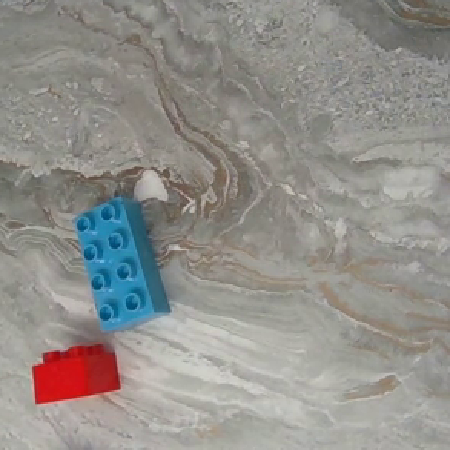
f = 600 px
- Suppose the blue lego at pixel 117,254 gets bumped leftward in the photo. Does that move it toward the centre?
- No
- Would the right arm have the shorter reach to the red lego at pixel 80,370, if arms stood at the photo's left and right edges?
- No
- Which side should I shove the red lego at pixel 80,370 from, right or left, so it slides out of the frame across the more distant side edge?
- Left
